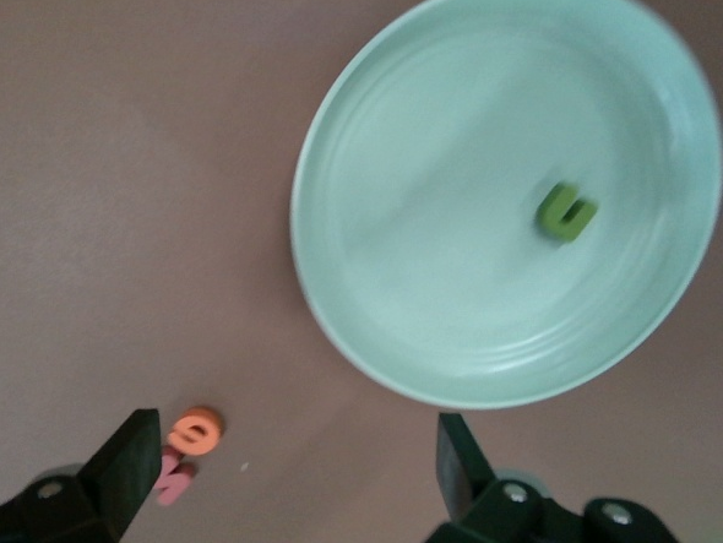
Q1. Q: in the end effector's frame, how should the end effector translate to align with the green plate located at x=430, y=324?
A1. right 63 mm, then up 11 mm

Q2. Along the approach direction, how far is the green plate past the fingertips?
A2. 88 mm

